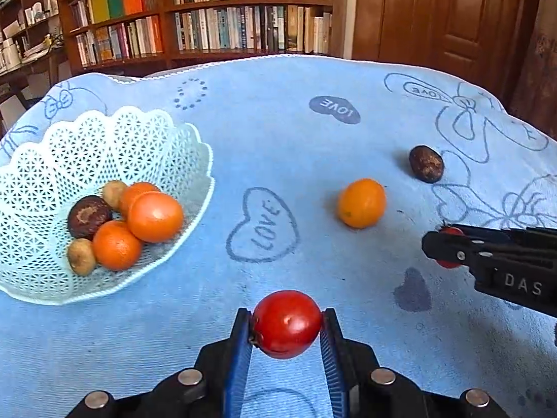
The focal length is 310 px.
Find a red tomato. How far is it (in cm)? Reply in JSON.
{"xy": [285, 316], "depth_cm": 10.9}
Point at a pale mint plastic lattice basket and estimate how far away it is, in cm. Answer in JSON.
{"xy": [21, 241], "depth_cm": 20.1}
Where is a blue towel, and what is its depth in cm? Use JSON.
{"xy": [293, 129], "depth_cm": 35.1}
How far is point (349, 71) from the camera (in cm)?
46.2
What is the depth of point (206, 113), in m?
0.38
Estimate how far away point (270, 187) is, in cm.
28.2
